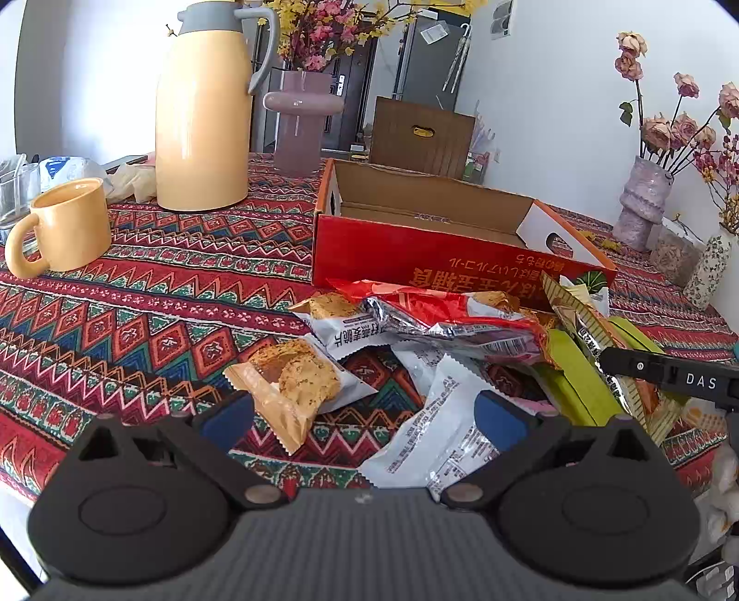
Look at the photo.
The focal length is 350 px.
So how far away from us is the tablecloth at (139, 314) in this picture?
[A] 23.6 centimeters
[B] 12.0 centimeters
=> A
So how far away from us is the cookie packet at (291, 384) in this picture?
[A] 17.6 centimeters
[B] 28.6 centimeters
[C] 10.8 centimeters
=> A
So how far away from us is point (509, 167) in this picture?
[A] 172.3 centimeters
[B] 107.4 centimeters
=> A
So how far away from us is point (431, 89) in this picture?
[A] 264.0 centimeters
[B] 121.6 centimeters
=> A
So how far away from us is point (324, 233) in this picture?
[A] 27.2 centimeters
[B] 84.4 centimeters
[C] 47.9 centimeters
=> A
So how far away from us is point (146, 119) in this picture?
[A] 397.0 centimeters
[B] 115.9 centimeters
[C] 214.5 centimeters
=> C
